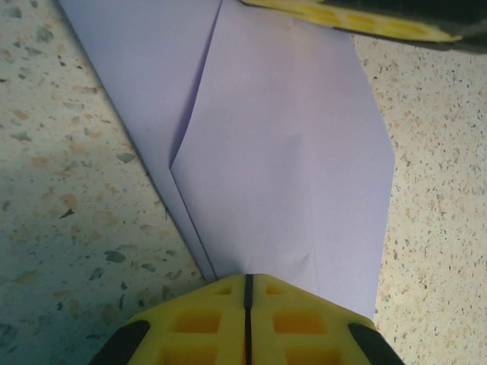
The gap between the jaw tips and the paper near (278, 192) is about 34 millimeters.
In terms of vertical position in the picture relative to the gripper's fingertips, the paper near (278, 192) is further up.
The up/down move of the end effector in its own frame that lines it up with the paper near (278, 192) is 24 millimeters up.
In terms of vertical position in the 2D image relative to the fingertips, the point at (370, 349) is further down.
